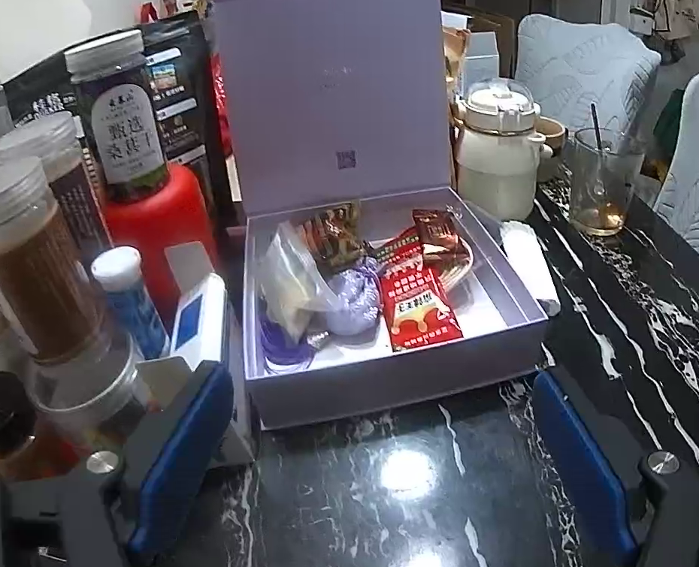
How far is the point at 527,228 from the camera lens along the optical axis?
18.59 inches

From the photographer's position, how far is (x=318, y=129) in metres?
0.433

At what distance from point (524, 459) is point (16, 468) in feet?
1.105

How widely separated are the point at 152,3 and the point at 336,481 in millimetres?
986

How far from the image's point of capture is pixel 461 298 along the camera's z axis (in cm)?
42.1

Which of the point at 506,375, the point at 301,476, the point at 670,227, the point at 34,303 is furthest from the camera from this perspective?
the point at 670,227

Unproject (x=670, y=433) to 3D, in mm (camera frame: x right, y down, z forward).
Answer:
(241, 122, 277)

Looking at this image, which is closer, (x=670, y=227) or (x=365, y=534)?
(x=365, y=534)

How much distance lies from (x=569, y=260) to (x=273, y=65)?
364 mm

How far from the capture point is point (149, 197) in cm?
31.2

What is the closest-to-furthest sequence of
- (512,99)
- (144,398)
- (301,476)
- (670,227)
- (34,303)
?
1. (34,303)
2. (144,398)
3. (301,476)
4. (512,99)
5. (670,227)

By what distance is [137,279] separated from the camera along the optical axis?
268 millimetres

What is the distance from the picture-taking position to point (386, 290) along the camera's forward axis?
41.0cm

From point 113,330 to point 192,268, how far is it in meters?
0.089

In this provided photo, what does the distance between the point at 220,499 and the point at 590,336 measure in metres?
0.330

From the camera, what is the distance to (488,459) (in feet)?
0.966

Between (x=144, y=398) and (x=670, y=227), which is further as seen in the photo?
(x=670, y=227)

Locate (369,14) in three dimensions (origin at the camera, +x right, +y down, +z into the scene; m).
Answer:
(0.016, -0.255, 0.385)

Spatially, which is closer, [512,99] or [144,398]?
[144,398]

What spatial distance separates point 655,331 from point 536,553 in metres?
0.243

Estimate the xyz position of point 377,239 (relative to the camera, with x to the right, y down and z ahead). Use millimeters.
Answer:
(31, -48, 499)

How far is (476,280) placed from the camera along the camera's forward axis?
439mm

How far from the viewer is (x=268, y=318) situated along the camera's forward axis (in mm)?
405
